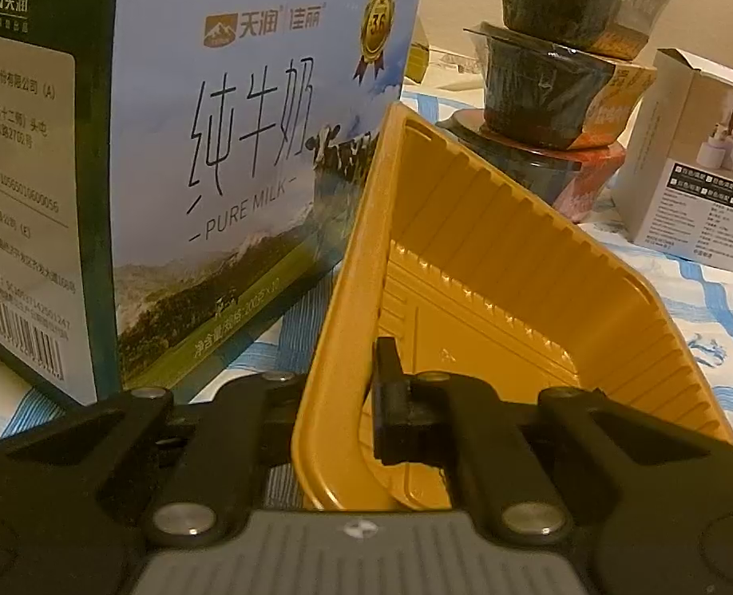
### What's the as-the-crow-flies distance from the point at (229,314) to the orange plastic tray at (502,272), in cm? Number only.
16.2

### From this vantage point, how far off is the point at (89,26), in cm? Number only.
14.0

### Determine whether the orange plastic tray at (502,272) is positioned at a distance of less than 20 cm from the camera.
no

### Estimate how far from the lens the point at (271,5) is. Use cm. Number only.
20.4

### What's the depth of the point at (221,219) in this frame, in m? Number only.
0.237

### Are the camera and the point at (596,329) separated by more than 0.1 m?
yes

